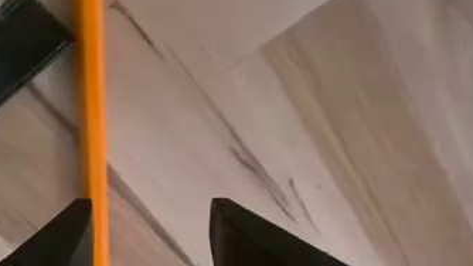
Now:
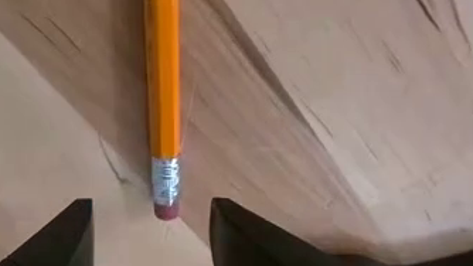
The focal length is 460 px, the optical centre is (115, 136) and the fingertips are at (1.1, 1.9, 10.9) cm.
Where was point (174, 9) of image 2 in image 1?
[104, 204]
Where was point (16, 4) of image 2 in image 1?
out of view
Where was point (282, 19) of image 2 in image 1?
[183, 214]
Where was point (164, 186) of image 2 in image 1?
out of view
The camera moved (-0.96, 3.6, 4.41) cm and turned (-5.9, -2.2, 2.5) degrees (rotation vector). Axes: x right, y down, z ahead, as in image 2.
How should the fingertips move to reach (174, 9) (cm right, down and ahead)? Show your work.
Same point in image 1: (104, 204)
Lens distortion: small
Without the rotation = (104, 204) rotated by (5.9, 2.2, -2.5) degrees = (124, 156)
Parallax in y = 156 - 9 = 147 px
Pixels from centre = 156 - 136 = 20 px
Depth = (focal length * move down - pixels from centre * move ahead) / parallax = (460 * 3.6 - 20 * 4.41) / 147 = (1656 - 88.2) / 147 = 1567.8 / 147 = 10.7 cm
Right of the camera = (x - centre x) * depth / focal length = (174 - 115) * 10.7 / 460 = 1.4 cm
Down from the camera = (y - centre y) * depth / focal length = (9 - 136) * 10.7 / 460 = -3.0 cm
Offset = (right, down, depth) - fingertips = (1.4, -3.0, 10.7) - (1.1, 1.9, 10.9) = (0.3, -4.9, -0.2) cm
If I closed now, would that point be between the fingertips? no
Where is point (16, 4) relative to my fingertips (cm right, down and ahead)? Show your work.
Same point in image 1: out of view, so can't triangulate
Depth by eye ~ 10.1 cm
Right of the camera = (x - centre x) * depth / focal length = (16 - 115) * 10.1 / 460 = -2.2 cm
Down from the camera = (y - centre y) * depth / focal length = (4 - 136) * 10.1 / 460 = -2.9 cm
Offset = (right, down, depth) - fingertips = (-2.2, -2.9, 10.1) - (1.1, 1.9, 10.9) = (-3.3, -4.8, -0.8) cm
If I closed now, would that point be between the fingertips? no
